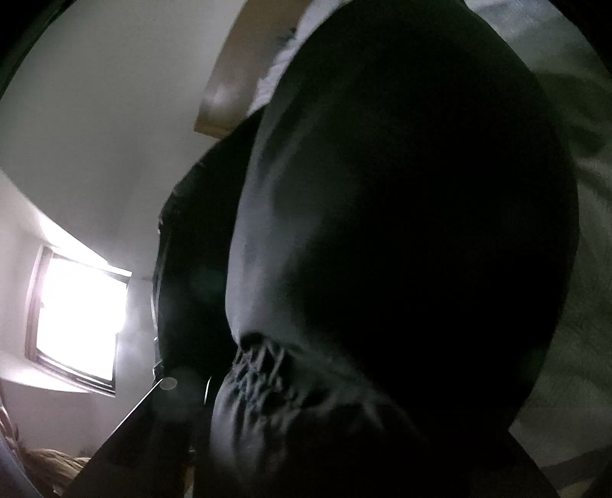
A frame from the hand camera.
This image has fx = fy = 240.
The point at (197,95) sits 1.18 m from the camera.
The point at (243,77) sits 1.09 m from the camera.
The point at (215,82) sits 1.11 m from the camera.
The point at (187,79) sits 1.05 m from the camera.
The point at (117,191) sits 1.38 m from the camera.
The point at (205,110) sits 1.31 m from the camera.
